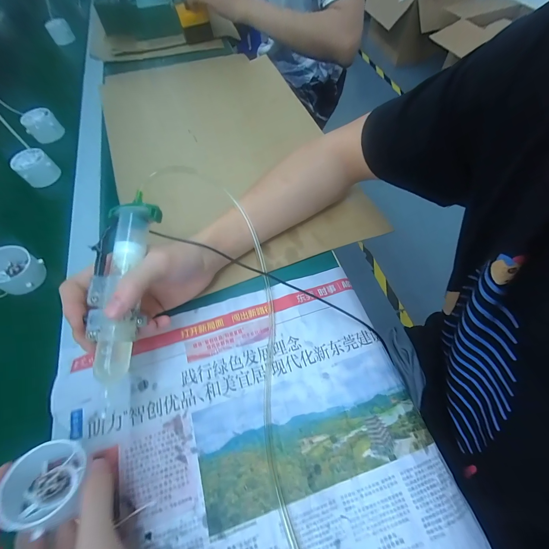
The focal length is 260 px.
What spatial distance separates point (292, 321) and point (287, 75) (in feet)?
2.722

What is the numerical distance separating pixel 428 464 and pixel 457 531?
0.045 meters

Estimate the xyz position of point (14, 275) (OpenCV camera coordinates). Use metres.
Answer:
(-0.319, 0.001, 0.324)

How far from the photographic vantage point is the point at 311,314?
0.306 m

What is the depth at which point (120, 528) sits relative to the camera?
0.214 meters

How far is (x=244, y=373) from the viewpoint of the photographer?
27.6 cm

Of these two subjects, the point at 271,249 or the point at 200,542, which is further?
the point at 271,249

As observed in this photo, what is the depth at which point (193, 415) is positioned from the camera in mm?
257

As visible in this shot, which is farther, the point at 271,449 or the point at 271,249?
the point at 271,249

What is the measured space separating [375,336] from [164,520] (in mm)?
256

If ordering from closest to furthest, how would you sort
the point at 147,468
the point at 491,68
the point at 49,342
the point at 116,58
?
the point at 491,68
the point at 147,468
the point at 116,58
the point at 49,342

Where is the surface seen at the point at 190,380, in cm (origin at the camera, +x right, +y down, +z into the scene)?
(-8.8, 11.0, 27.3)

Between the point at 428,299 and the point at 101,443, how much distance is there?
1.135 m

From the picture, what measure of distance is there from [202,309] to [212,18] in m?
0.689

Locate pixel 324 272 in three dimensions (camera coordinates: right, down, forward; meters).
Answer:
(0.064, -0.003, 0.334)

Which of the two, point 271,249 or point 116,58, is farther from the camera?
point 116,58

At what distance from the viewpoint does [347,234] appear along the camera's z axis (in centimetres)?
36.0

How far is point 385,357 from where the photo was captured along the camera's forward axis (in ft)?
0.928

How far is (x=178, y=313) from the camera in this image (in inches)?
12.16

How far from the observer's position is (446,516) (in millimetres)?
215

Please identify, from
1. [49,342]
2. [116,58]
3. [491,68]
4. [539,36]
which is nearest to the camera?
[539,36]

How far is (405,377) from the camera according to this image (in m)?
0.391

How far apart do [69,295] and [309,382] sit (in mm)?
233
